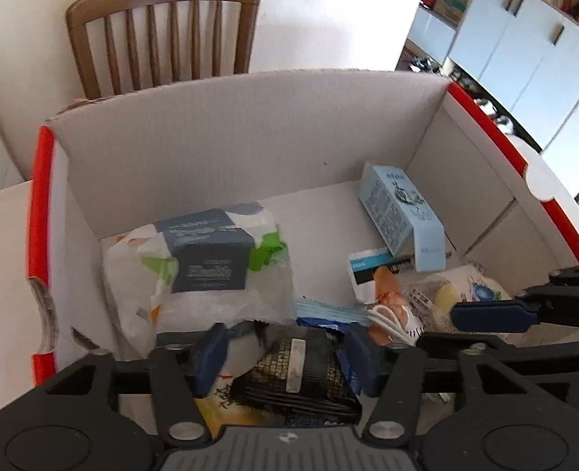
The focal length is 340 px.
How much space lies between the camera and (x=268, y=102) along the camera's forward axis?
19.3cm

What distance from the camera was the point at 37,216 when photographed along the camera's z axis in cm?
11.1

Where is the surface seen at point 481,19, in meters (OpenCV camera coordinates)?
(1.299, -1.482, 1.699)

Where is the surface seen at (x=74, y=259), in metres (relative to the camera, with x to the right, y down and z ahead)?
(-0.110, 0.011, 0.149)

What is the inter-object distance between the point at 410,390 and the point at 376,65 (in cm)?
121.3

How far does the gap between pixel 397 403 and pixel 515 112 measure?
7.804ft

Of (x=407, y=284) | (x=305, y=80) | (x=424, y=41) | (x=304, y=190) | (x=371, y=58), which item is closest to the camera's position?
(x=305, y=80)

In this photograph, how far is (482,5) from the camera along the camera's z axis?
1.64 metres

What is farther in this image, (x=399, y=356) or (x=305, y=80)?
(x=305, y=80)

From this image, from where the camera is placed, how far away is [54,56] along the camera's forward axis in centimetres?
62.2

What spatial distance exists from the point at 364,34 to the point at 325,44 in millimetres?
143

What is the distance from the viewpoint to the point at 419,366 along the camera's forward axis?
0.09 m

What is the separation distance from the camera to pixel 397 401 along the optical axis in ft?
0.22

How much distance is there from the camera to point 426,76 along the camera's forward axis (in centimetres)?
21.9

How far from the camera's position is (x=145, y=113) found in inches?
6.47

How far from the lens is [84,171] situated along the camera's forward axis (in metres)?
0.17

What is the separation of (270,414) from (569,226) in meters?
0.21

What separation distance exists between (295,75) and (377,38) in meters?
1.00

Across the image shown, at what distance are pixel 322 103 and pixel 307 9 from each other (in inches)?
32.29

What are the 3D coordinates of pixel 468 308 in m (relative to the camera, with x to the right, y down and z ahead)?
(0.104, 0.042, 0.175)

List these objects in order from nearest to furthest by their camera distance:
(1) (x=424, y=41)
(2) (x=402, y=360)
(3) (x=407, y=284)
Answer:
(2) (x=402, y=360)
(3) (x=407, y=284)
(1) (x=424, y=41)

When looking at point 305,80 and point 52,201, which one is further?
point 305,80
